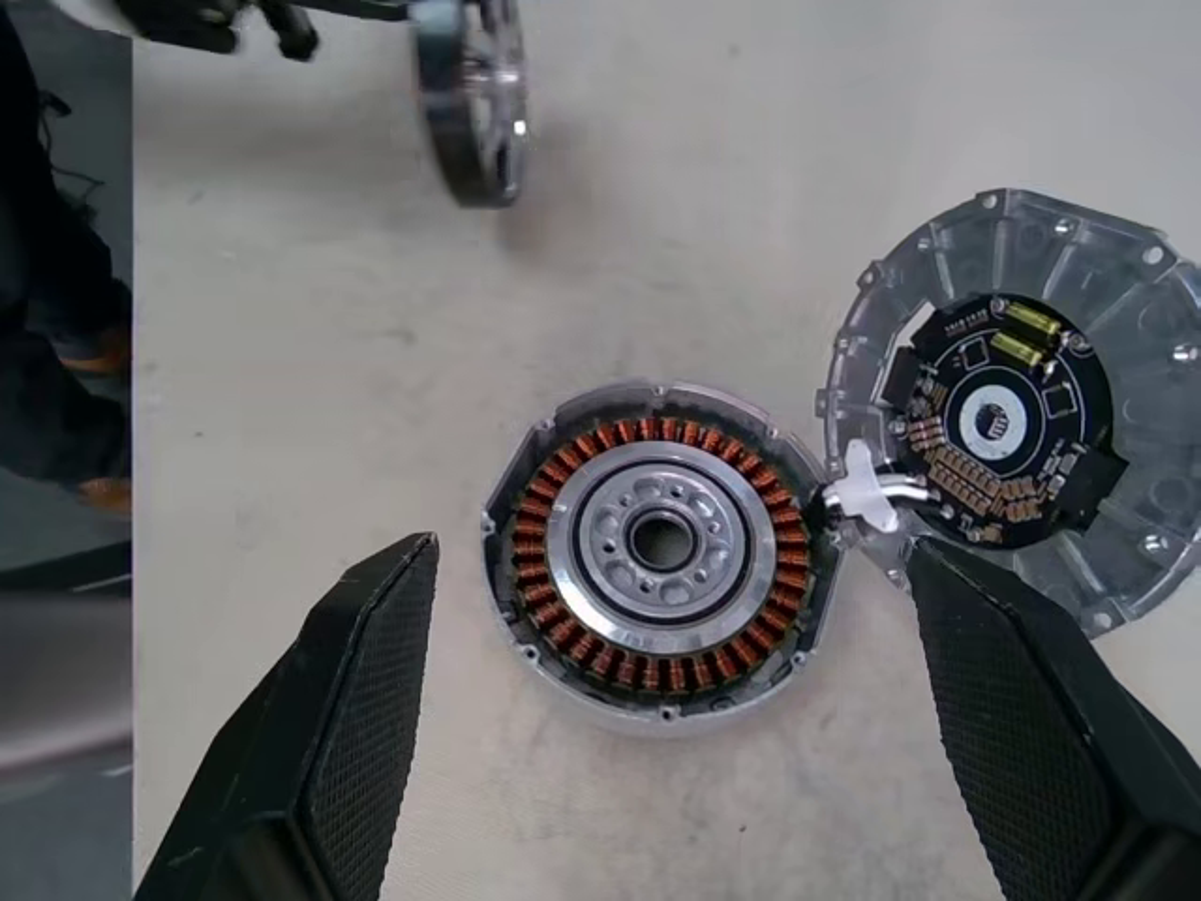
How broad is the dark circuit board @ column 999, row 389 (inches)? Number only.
1.8

